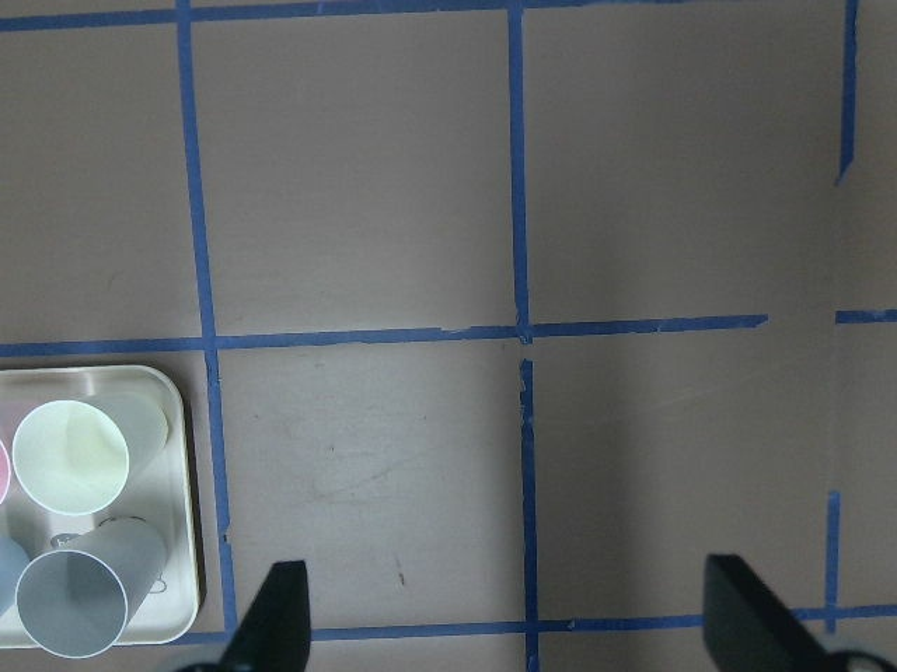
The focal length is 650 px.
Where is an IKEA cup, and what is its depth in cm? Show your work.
Position in the image: (81, 591)
Endpoints: (71, 541), (119, 634)
Span in pixels = √((119 − 71)² + (634 − 541)²) = 105 px
Real span ≈ 7.2 cm
Distance from the camera = focal length × real span / span in pixels = 650 × 7.2 / 105 = 44.6 cm
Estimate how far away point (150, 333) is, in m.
0.493
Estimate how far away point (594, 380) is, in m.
0.498
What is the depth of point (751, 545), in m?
0.514
